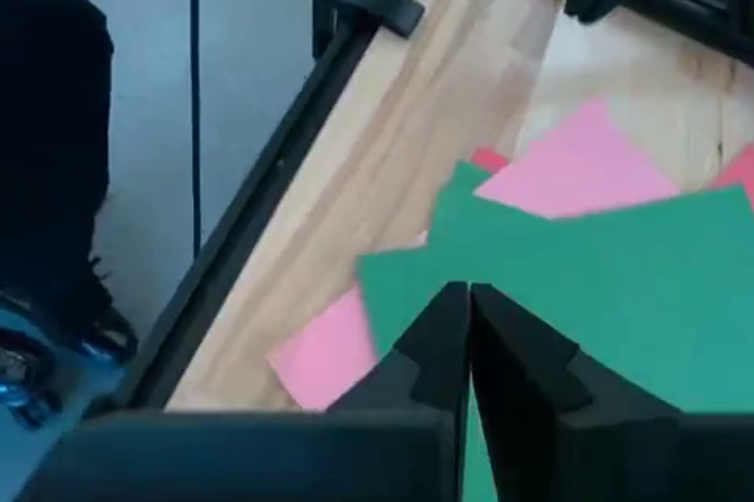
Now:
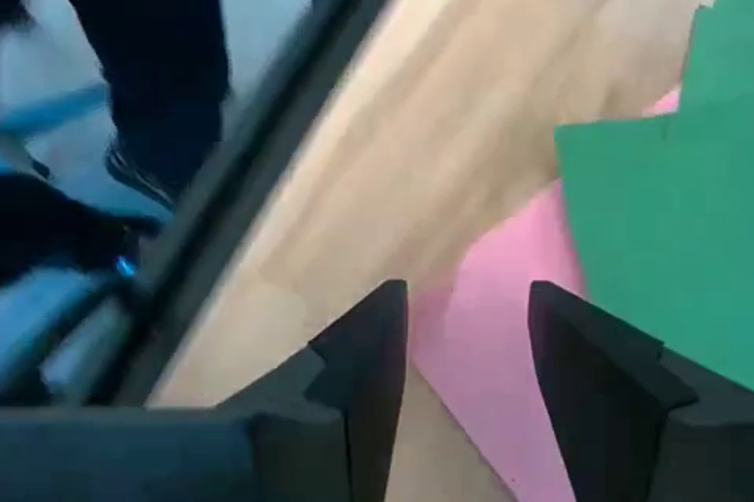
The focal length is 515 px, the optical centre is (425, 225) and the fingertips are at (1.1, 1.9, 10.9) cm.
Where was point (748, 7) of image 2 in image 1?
[464, 186]
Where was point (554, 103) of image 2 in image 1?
[349, 238]
